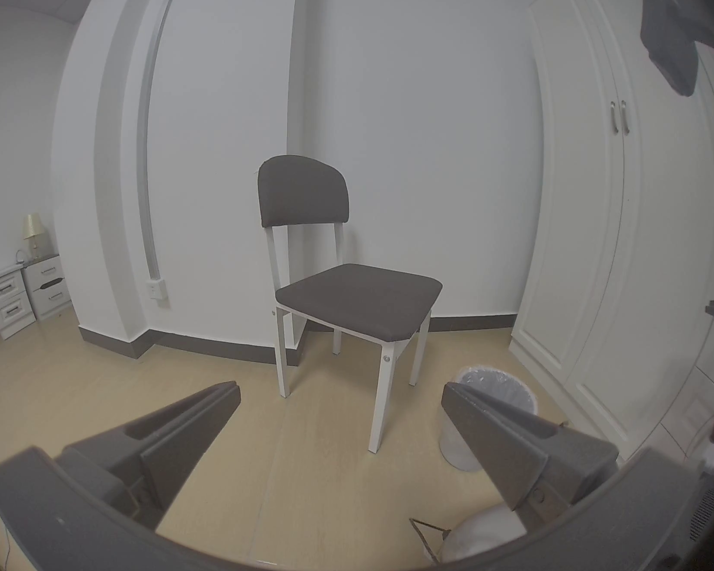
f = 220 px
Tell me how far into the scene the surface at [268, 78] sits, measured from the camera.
0.525 metres
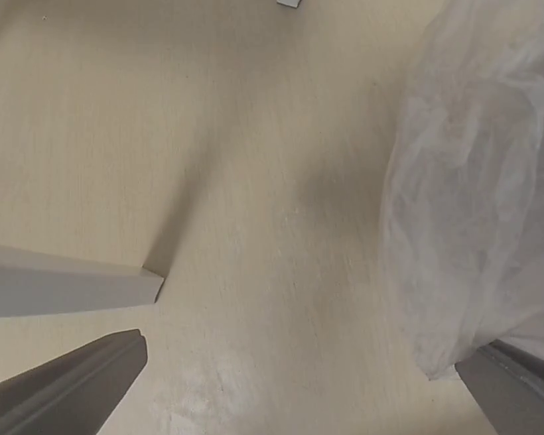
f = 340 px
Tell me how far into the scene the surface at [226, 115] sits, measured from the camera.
0.316 metres
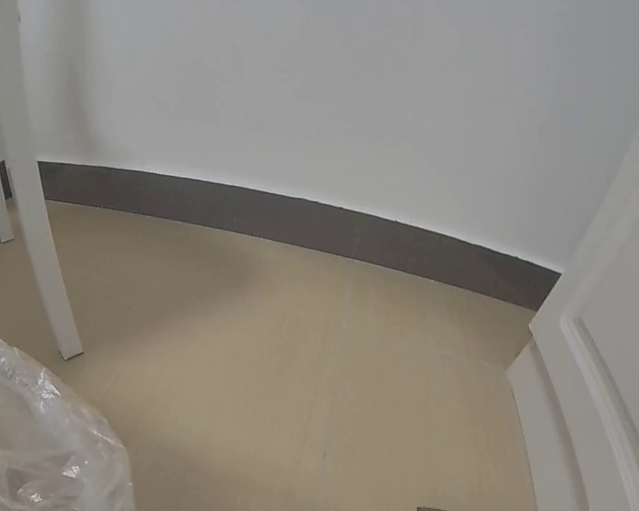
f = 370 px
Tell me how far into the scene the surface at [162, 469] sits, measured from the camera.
0.284 metres
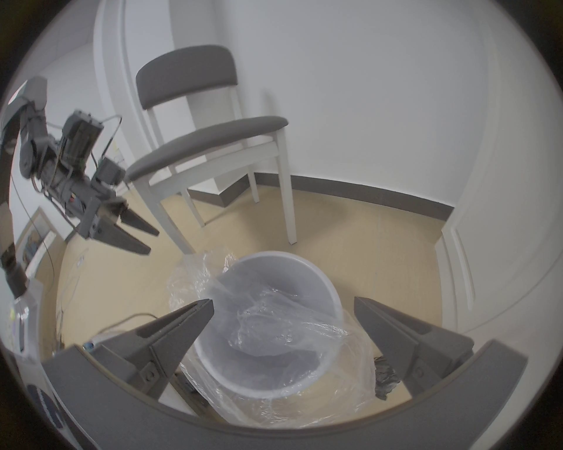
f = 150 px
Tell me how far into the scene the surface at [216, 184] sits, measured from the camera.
0.770 metres
